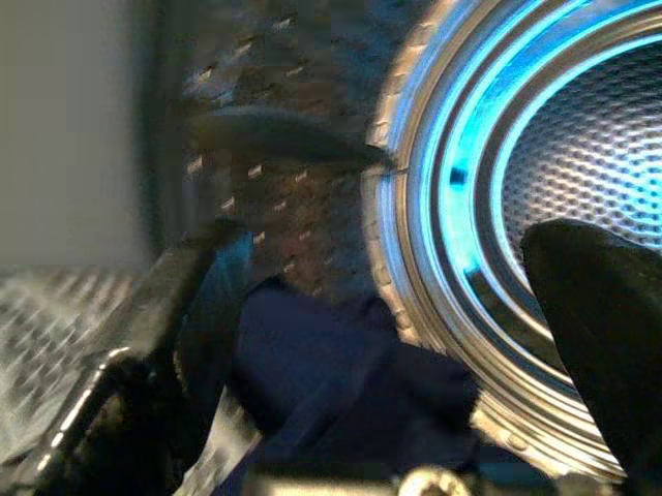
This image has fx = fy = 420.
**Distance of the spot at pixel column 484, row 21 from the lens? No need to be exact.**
about 0.48 m

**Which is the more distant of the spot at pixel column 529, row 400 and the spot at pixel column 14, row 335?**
the spot at pixel column 529, row 400

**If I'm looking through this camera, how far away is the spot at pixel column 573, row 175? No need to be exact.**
about 0.49 m

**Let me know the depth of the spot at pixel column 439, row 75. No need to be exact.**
about 0.51 m

